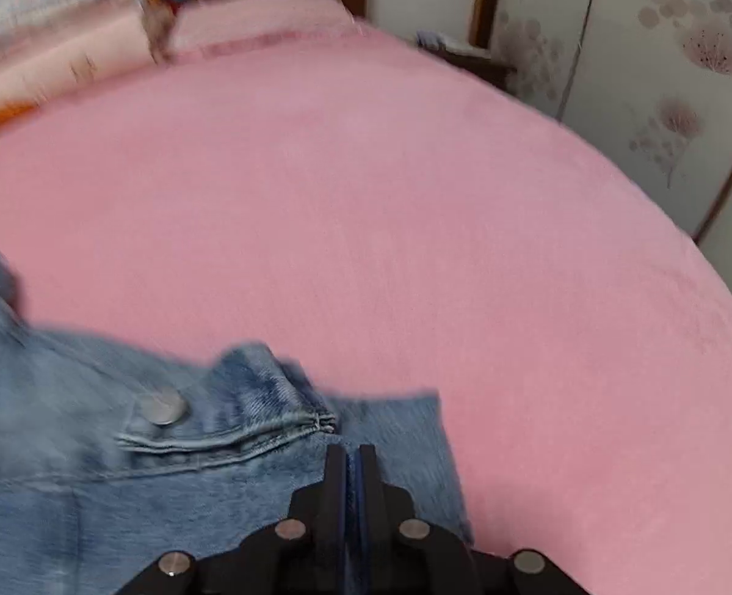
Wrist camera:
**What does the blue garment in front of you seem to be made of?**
Denim

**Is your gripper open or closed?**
Closed, or nearly so

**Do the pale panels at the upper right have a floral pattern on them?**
Yes, they do

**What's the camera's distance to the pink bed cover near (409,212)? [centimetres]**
26

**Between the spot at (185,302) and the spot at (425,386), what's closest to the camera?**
spot at (425,386)

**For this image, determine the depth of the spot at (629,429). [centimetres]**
15

